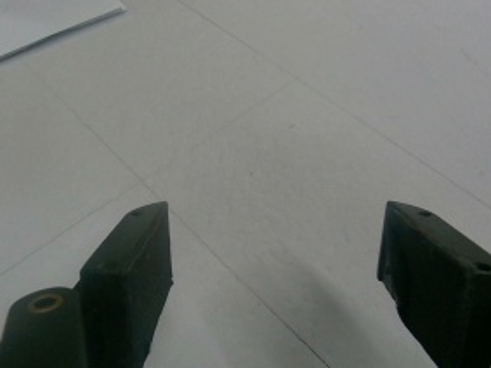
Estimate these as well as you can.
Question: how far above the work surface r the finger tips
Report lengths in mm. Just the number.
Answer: 23

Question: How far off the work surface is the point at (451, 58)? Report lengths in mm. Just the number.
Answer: 0

